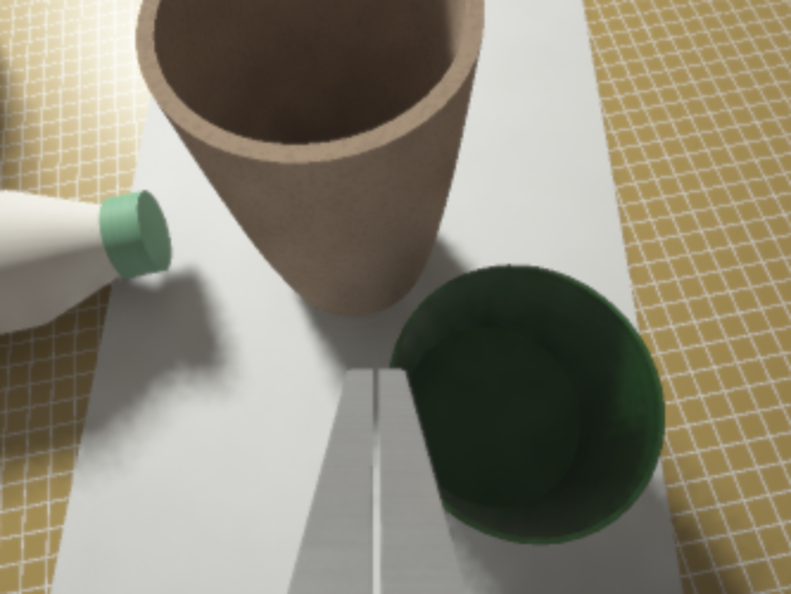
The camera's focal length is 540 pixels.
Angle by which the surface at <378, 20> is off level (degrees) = 90
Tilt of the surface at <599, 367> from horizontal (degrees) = 86
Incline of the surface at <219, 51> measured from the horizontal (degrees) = 90
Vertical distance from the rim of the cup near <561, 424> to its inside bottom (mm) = 51
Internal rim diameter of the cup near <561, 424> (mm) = 67
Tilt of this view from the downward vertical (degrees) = 17
